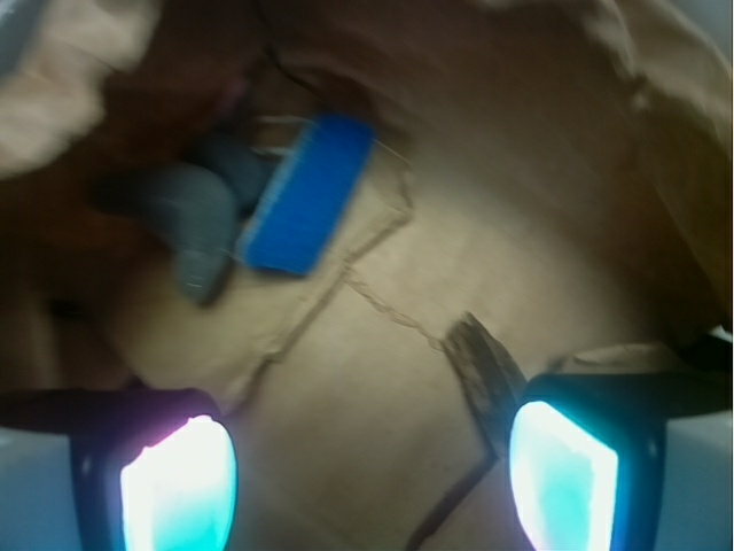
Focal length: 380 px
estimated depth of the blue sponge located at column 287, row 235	15 cm
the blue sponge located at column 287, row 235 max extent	7 cm
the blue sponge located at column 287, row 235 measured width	3 cm
